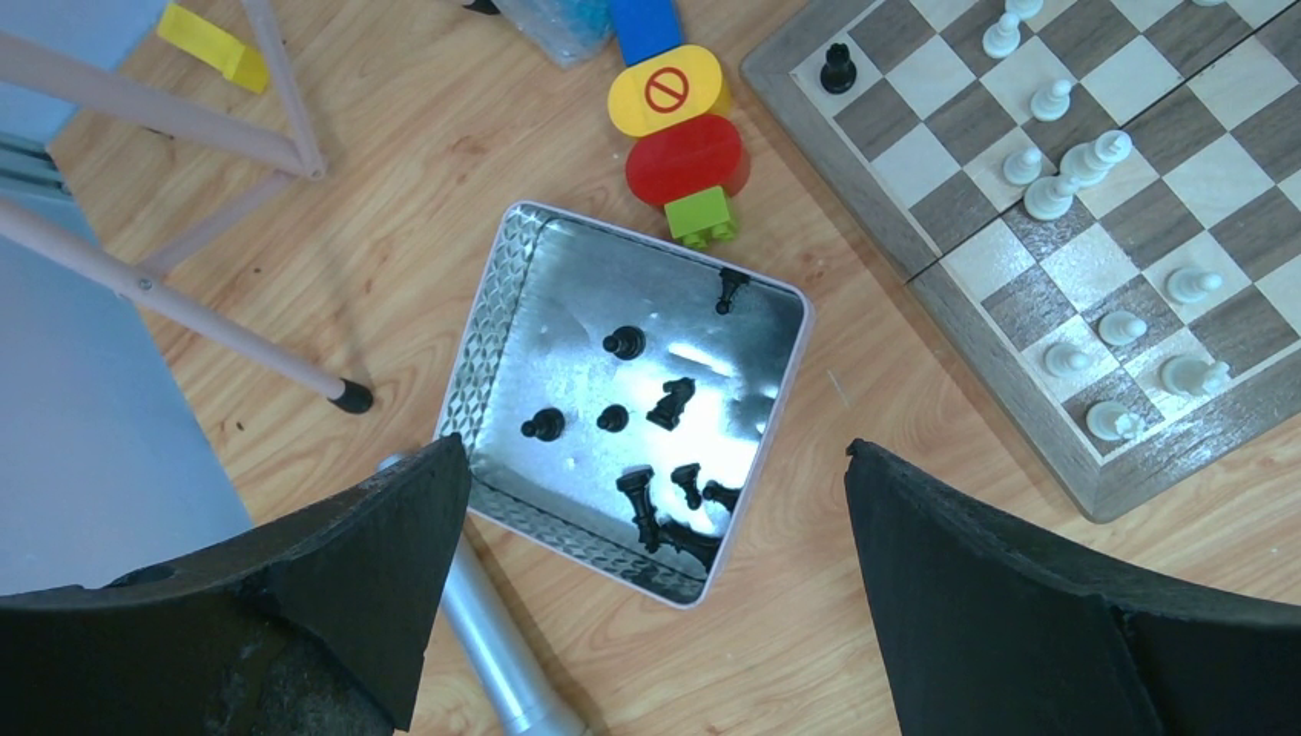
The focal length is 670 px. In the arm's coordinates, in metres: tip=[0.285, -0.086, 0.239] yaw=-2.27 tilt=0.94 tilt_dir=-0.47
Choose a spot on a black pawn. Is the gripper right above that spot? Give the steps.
Black pawn: at (543, 428)
Where the gripper would land: (770, 416)
Error right in the picture ~ -0.138 m
Error up in the picture ~ -0.011 m
Picture right, in the arm's axes = (cos(yaw), sin(yaw)) = (cos(-2.27), sin(-2.27)) = (-0.644, -0.765)
Picture up, in the arm's axes = (-sin(yaw), cos(yaw)) = (0.765, -0.644)
Move = error right * picture right + error up * picture up = -0.138 * (-0.644, -0.765) + (-0.011) * (0.765, -0.644) = (0.080, 0.113) m
New position = tip + move = (0.285, -0.086) + (0.080, 0.113) = (0.365, 0.027) m
Length of the move = sqrt(0.080**2 + 0.113**2) = 0.138 m
Lined up (within 0.02 m)? 0.138 >= 0.02, so no
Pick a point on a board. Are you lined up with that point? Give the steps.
Board: at (1180, 69)
Where the gripper would land: (770, 416)
Error right in the picture ~ 0.178 m
Error up in the picture ~ 0.156 m
Picture right, in the arm's axes = (cos(yaw), sin(yaw)) = (cos(-2.27), sin(-2.27)) = (-0.644, -0.765)
Picture up, in the arm's axes = (-sin(yaw), cos(yaw)) = (0.765, -0.644)
Move = error right * picture right + error up * picture up = 0.178 * (-0.644, -0.765) + 0.156 * (0.765, -0.644) = (0.005, -0.237) m
New position = tip + move = (0.285, -0.086) + (0.005, -0.237) = (0.290, -0.323) m
Length of the move = sqrt(0.005**2 + (-0.237)**2) = 0.237 m
Lined up (within 0.02 m)? 0.237 >= 0.02, so no
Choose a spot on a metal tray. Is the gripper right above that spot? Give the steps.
Metal tray: at (585, 276)
Where the gripper would land: (770, 416)
Error right in the picture ~ -0.114 m
Error up in the picture ~ 0.078 m
Picture right, in the arm's axes = (cos(yaw), sin(yaw)) = (cos(-2.27), sin(-2.27)) = (-0.644, -0.765)
Picture up, in the arm's axes = (-sin(yaw), cos(yaw)) = (0.765, -0.644)
Move = error right * picture right + error up * picture up = -0.114 * (-0.644, -0.765) + 0.078 * (0.765, -0.644) = (0.133, 0.037) m
New position = tip + move = (0.285, -0.086) + (0.133, 0.037) = (0.418, -0.049) m
Length of the move = sqrt(0.133**2 + 0.037**2) = 0.138 m
Lined up (within 0.02 m)? 0.138 >= 0.02, so no
